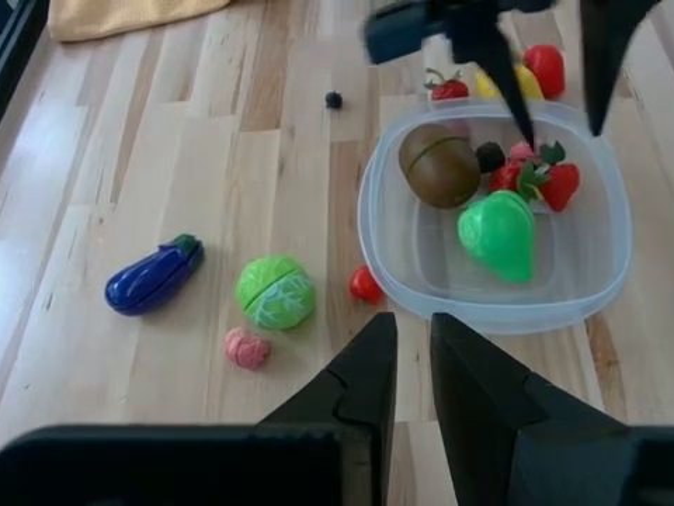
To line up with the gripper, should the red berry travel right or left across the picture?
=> right
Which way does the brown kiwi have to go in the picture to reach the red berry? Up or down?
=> down
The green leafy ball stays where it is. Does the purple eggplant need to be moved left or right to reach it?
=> right
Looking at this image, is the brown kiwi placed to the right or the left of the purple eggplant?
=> right
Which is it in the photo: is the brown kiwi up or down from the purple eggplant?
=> up
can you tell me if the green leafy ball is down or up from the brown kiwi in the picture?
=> down
